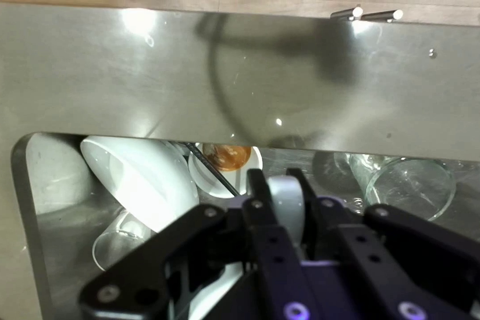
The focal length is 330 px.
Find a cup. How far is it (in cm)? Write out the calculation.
Position in the image: (125, 234)
Edges: (97, 266), (138, 221)
Size in the image = √((138 − 97)² + (266 − 221)²) = 61 px
Actual size ≈ 8.0 cm
Distance = focal length × actual size / size in the image = 330 × 8.0 / 61 = 43.3 cm
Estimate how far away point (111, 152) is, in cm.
32.2
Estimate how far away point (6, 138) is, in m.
0.27
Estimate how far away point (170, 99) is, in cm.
24.5
